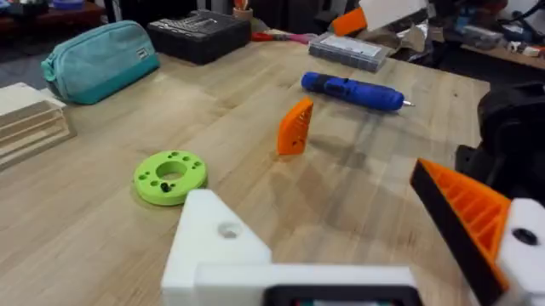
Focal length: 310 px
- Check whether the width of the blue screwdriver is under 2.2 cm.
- No.
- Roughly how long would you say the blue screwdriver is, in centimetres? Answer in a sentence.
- I make the blue screwdriver about 23.6 cm.
